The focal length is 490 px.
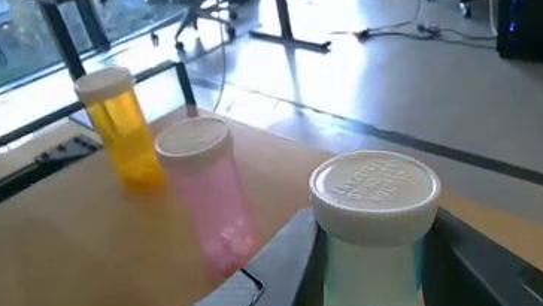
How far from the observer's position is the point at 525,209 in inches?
60.97

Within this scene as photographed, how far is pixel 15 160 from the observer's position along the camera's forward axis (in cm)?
63.9

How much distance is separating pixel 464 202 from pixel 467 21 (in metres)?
3.233

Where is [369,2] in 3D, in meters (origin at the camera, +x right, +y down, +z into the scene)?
(0.779, -1.195, 3.754)

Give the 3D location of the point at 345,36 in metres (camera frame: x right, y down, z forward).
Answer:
(0.507, -0.791, 3.244)

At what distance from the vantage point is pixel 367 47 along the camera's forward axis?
3033 mm

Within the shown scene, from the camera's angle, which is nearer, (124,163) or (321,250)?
(321,250)

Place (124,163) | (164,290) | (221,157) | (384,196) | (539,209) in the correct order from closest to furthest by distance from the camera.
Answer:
(384,196)
(221,157)
(164,290)
(124,163)
(539,209)

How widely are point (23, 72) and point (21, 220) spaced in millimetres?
3637

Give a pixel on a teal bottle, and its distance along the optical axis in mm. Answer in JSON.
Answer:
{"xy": [373, 293], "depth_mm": 94}

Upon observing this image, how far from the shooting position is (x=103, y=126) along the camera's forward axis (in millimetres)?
245

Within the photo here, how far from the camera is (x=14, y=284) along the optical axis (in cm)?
22.0

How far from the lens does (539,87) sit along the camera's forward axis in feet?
7.246

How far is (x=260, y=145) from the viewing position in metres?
0.280

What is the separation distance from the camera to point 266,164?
0.857 feet

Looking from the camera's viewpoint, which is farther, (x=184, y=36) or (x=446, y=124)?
(x=184, y=36)

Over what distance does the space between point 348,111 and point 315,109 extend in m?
0.178

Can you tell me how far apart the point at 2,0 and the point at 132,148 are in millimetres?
3573
